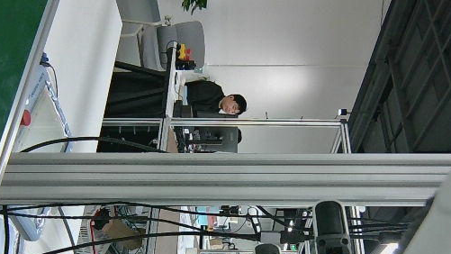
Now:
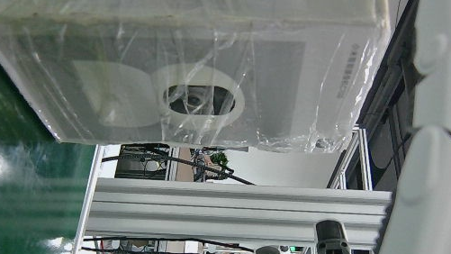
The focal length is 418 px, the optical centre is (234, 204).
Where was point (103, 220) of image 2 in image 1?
[40, 193]
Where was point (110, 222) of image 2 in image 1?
[46, 195]
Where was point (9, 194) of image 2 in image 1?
out of view
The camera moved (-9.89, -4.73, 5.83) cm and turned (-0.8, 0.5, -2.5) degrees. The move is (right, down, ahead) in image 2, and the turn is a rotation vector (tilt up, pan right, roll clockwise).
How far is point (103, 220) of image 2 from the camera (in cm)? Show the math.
In image 1: (40, 193)
Lens distortion: small
Corrected for the turn = (40, 193) rotated by (0.8, -0.5, 2.5) degrees = (36, 179)
Parallax in x = 36 - 103 = -67 px
Pixels from centre = 36 - 234 = -198 px
Depth = (focal length * move right - pixels from centre * move ahead) / parallax = (418 * (-9.89) - (-198) * 5.83) / (-67) = (-4134.02 - (-1154.34)) / (-67) = -2979.68 / (-67) = 44.5 cm
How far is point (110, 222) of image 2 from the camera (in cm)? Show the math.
In image 1: (46, 195)
Lens distortion: small
Corrected for the turn = (46, 195) rotated by (0.8, -0.5, 2.5) degrees = (42, 181)
Parallax in x = 42 - 110 = -68 px
Pixels from centre = 42 - 234 = -192 px
Depth = (focal length * move right - pixels from centre * move ahead) / parallax = (418 * (-9.89) - (-192) * 5.83) / (-68) = (-4134.02 - (-1119.36)) / (-68) = -3014.66 / (-68) = 44.3 cm
